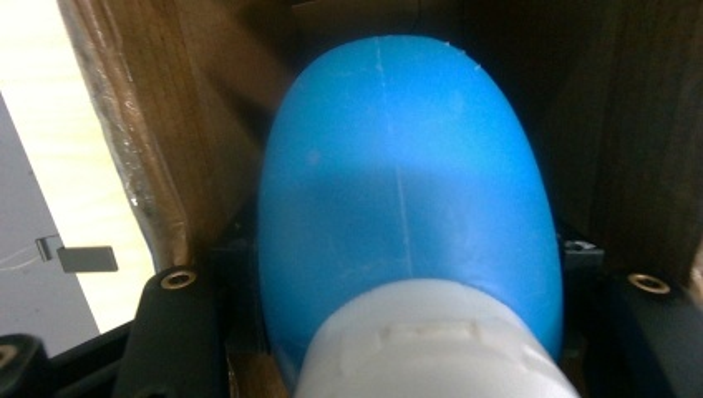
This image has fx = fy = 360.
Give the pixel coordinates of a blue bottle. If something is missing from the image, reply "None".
(407,191)
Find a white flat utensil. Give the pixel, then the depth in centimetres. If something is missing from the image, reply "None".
None
